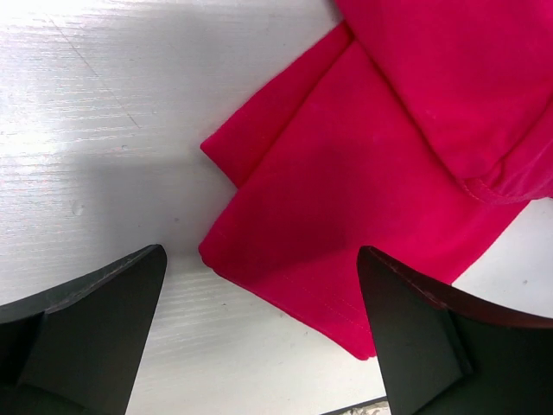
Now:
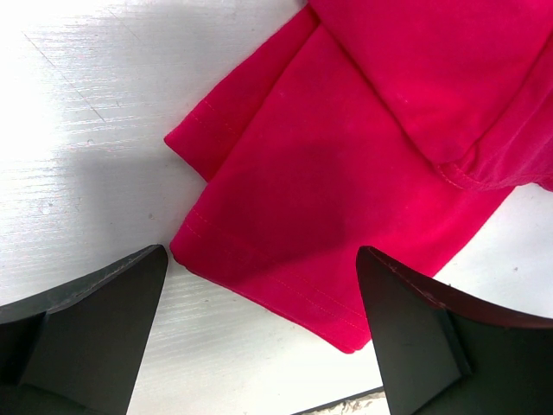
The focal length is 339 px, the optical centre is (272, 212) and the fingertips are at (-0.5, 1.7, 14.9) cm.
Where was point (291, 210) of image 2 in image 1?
[314, 216]
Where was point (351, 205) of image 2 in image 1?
[371, 212]
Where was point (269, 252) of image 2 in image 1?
[289, 256]
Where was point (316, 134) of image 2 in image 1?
[344, 144]
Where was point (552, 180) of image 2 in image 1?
out of view
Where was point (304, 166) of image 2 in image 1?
[330, 174]
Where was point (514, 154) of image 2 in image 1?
[538, 170]
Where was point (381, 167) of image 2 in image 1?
[404, 178]
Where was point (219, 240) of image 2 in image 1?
[244, 244]
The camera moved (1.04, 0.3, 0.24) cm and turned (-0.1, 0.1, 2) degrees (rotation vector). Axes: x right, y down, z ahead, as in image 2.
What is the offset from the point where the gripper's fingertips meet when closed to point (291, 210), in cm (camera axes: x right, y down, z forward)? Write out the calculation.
Same point in image 1: (314, 216)
Lens distortion: small
Without the rotation = (314, 216) rotated by (0.1, -0.1, -2) degrees = (314, 214)
Disparity in x = 314 − 291 = 23 px
Pixels from centre = 314 − 272 = 42 px
Depth = (focal length × move right − pixels from centre × move ahead) / disparity = (339 × 1.04 − 42 × 0.24) / 23 = (352.56 − 10.08) / 23 = 342.48 / 23 = 14.9 cm
Right of the camera = (x − centre x) × depth / focal length = (291 − 272) × 14.9 / 339 = 0.8 cm
Down from the camera = (y − centre y) × depth / focal length = (210 − 212) × 14.9 / 339 = -0.1 cm
Offset = (right, down, depth) − fingertips = (0.8, -0.1, 14.9) − (-0.5, 1.7, 14.9) = (1.3, -1.8, 0.0) cm
Would closing now pinch that exact spot? maybe
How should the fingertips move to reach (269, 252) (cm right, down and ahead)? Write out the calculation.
Same point in image 1: (289, 256)
Lens distortion: small
Without the rotation = (289, 256) rotated by (0.1, -0.1, -2) degrees = (290, 255)
Disparity in x = 290 − 269 = 21 px
Pixels from centre = 290 − 272 = 18 px
Depth = (focal length × move right − pixels from centre × move ahead) / disparity = (339 × 1.04 − 18 × 0.24) / 21 = (352.56 − 4.32) / 21 = 348.24 / 21 = 16.6 cm
Right of the camera = (x − centre x) × depth / focal length = (269 − 272) × 16.6 / 339 = -0.1 cm
Down from the camera = (y − centre y) × depth / focal length = (252 − 212) × 16.6 / 339 = 2.0 cm
Offset = (right, down, depth) − fingertips = (-0.1, 2.0, 16.6) − (-0.5, 1.7, 14.9) = (0.4, 0.3, 1.7) cm
Would closing now pinch that exact spot? maybe
